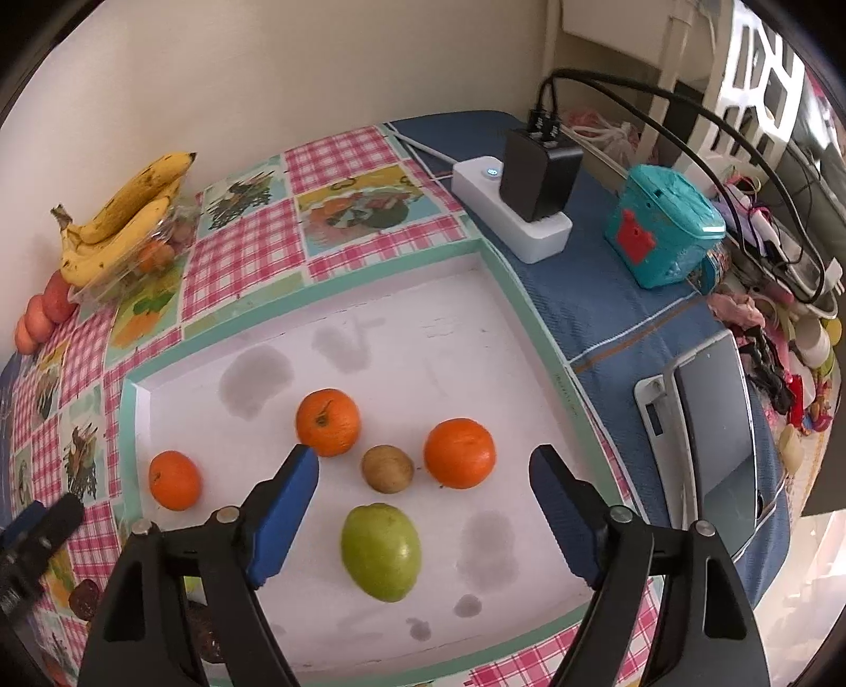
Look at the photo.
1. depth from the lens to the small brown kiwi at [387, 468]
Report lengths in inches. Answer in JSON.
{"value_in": 6.1}
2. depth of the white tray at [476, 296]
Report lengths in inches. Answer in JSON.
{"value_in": 8.6}
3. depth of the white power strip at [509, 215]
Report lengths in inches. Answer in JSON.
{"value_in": 8.9}
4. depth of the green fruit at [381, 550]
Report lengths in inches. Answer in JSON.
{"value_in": 5.0}
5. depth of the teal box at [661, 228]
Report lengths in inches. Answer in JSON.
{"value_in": 7.0}
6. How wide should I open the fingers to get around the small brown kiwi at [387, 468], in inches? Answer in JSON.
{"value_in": 1.1}
